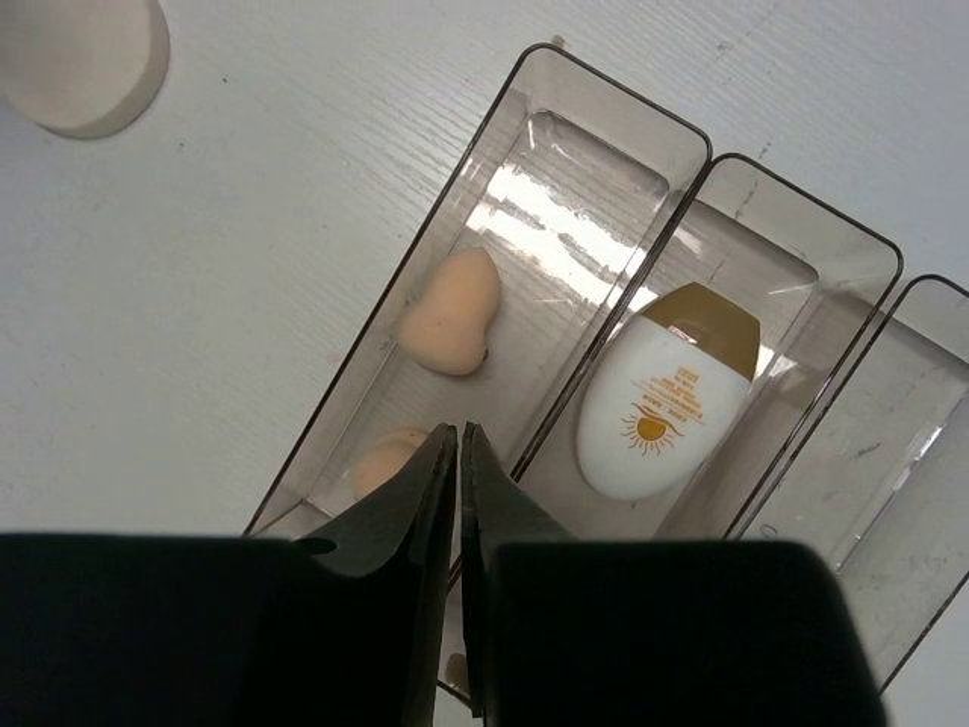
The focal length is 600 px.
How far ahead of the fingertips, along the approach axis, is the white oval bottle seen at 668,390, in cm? 7.0 cm
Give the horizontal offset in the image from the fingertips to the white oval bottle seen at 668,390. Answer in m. 0.083 m to the right
